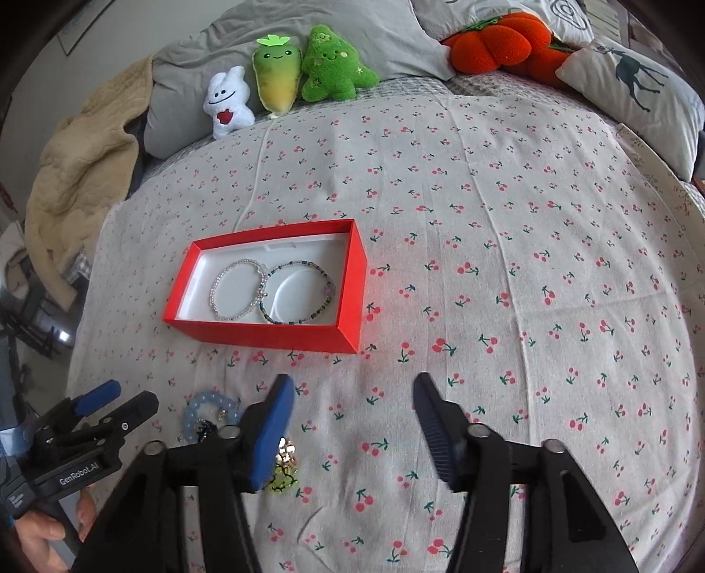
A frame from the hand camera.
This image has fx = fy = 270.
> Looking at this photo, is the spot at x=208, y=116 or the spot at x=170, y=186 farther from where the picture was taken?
spot at x=208, y=116
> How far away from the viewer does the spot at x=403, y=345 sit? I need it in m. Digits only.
0.207
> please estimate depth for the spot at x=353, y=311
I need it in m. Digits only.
0.202
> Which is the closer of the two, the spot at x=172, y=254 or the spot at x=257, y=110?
spot at x=172, y=254
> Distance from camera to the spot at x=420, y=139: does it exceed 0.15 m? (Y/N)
Y
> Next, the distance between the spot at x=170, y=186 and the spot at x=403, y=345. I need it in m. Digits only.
0.516
